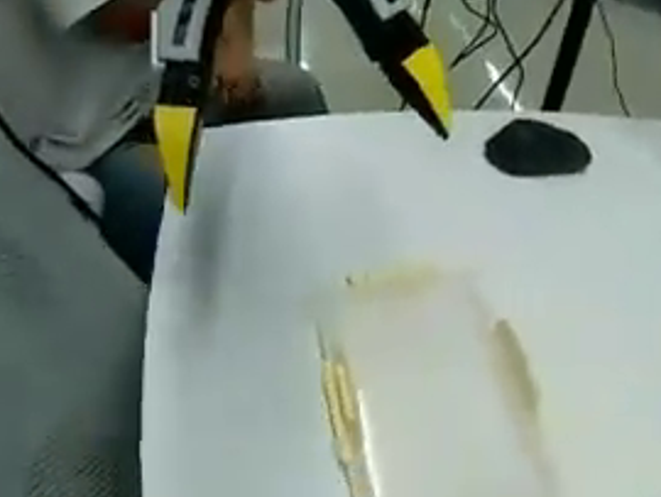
The spot at pixel (307, 275) is it farther from camera than the spot at pixel (632, 62)? Answer yes or no.

no

What's the depth to the spot at pixel (512, 18)?

8.6 ft

Say the depth of the spot at pixel (123, 145).

2.3 ft

What is the distance between the camera and the spot at pixel (512, 33)?

8.2 ft

